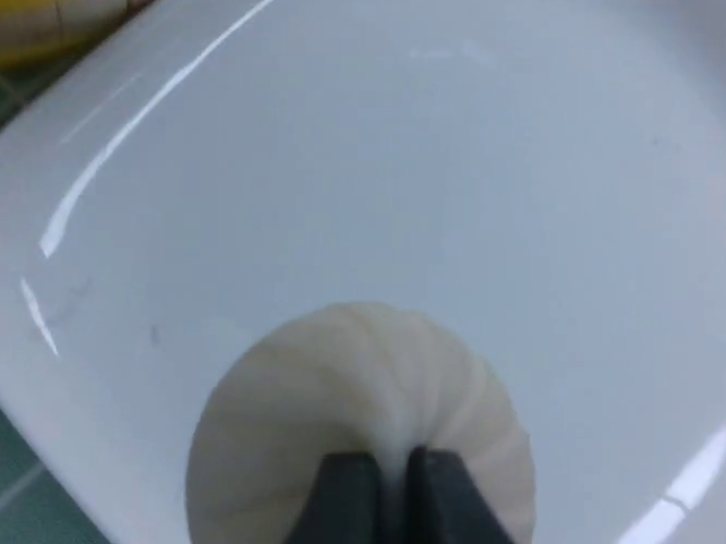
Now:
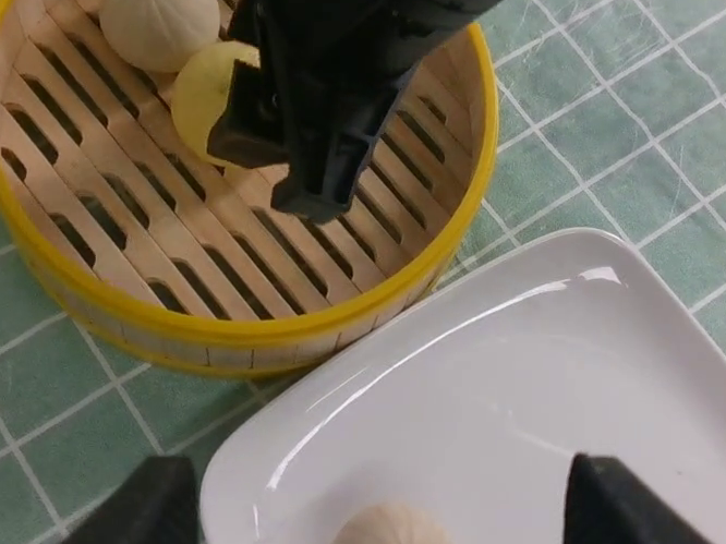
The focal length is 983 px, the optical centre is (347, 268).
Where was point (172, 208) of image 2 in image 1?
out of view
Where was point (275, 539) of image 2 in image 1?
[74, 318]
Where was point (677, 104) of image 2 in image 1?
out of view
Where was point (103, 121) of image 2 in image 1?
out of view
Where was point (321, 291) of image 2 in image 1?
out of view
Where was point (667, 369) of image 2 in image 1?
out of view
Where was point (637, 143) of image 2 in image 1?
out of view
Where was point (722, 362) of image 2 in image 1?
out of view
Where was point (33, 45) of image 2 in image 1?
out of view
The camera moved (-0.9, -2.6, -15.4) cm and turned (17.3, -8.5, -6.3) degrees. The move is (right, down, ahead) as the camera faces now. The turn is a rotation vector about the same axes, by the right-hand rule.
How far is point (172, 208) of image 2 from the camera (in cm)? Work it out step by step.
Match in image 1: out of view, so can't triangulate
Depth ~ 44.1 cm
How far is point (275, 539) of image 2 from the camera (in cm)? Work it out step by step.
Match in image 1: (74, 318)
Lens distortion: small
Corrected for the turn = (74, 318) rotated by (-17.3, 8.5, 6.3) degrees = (195, 599)
Parallax in x = 195 - 275 = -80 px
Pixels from centre = 195 - 347 = -152 px
Depth = (focal length * move right - pixels from centre * move ahead) / parallax = (983 * (-0.9) - (-152) * (-15.4)) / (-80) = (-884.7 - 2340.8) / (-80) = -3225.5 / (-80) = 40.3 cm
